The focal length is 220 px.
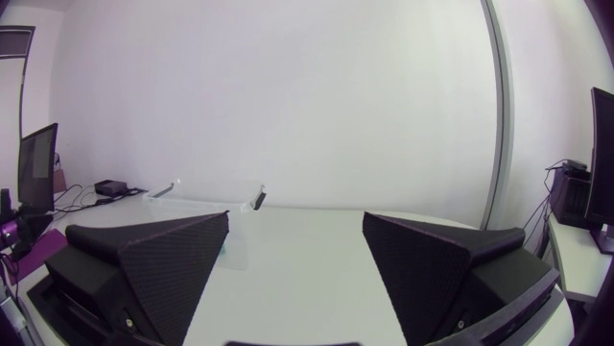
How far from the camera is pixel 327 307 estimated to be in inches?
13.56

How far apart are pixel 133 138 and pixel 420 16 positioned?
4.824 feet

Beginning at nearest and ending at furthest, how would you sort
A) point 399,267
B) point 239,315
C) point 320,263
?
point 399,267, point 239,315, point 320,263

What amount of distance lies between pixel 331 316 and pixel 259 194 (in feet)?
1.02

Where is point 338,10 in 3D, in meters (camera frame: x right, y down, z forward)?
(0.150, -0.572, 0.671)

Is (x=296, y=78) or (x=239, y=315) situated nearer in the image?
(x=239, y=315)

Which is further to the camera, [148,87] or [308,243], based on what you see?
[148,87]

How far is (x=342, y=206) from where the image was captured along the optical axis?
821 millimetres

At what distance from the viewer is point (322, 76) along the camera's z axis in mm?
736

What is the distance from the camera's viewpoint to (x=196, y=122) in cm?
84.7

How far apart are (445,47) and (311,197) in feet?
2.69

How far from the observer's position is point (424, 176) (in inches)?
29.45

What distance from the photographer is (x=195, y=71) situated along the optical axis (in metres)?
0.80

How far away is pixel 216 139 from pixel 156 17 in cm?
77.7

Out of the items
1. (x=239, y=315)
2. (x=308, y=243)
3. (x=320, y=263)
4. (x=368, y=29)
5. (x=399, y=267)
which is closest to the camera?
(x=399, y=267)

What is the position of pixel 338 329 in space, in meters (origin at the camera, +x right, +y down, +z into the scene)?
(0.068, 0.284, 0.288)

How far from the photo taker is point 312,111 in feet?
2.52

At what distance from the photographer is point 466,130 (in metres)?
0.68

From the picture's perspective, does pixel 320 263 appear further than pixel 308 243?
No

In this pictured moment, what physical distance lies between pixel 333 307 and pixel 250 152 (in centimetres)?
63.3

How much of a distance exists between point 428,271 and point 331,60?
30.75 inches

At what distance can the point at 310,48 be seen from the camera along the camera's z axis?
2.363ft

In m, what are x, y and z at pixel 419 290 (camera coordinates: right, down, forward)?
(0.040, 0.042, 0.054)
